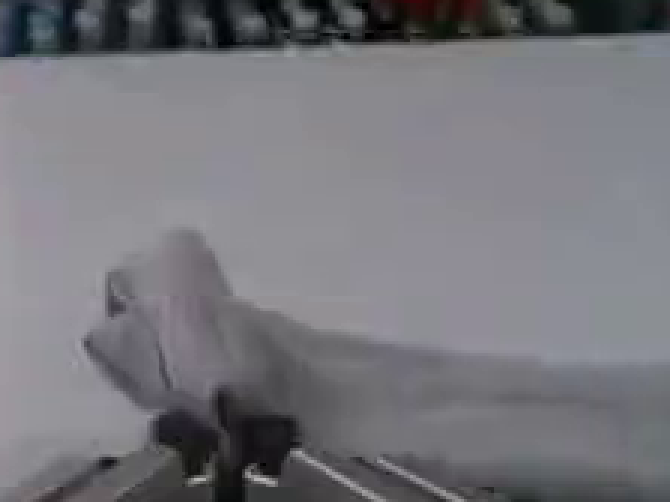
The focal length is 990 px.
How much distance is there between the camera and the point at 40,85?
0.532 m

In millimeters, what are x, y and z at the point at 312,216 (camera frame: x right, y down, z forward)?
(-11, -14, 411)

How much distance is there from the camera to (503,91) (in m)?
0.544

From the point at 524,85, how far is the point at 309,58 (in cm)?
12.0

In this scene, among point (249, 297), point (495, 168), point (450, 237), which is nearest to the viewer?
point (249, 297)

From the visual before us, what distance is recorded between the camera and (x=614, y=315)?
1.183ft

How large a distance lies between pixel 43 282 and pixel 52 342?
0.039 meters

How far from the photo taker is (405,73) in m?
0.562

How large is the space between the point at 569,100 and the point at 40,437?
35.1 cm

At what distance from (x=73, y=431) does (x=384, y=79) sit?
321mm

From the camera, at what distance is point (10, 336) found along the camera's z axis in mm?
326

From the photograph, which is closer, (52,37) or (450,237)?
(450,237)

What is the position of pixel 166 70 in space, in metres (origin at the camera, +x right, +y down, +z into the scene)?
(-0.097, -0.104, 0.556)

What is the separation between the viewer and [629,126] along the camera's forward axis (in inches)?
19.93

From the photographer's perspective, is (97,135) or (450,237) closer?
(450,237)

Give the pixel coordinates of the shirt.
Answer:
[638, 449]

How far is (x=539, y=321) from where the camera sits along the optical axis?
354 millimetres

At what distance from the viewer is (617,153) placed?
48.1 centimetres
